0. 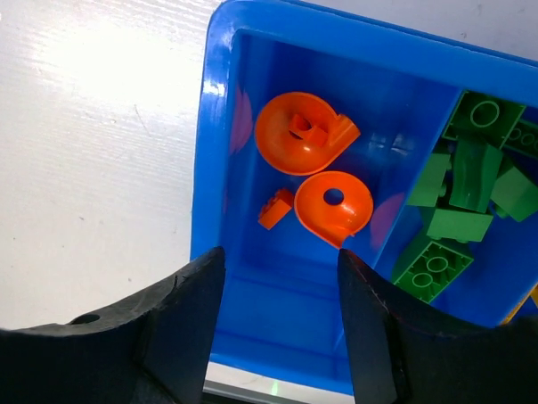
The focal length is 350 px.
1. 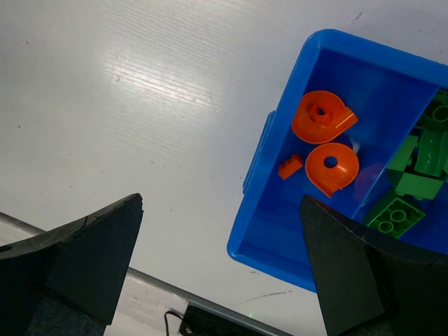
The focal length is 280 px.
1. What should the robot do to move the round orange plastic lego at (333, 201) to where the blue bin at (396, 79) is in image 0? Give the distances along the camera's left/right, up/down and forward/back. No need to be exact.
3 centimetres right, 6 centimetres up, 4 centimetres back.
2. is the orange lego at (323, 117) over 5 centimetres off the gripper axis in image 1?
Yes.
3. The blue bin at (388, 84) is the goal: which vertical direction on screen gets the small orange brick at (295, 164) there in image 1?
Up.
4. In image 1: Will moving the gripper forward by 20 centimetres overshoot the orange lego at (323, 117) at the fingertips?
Yes.
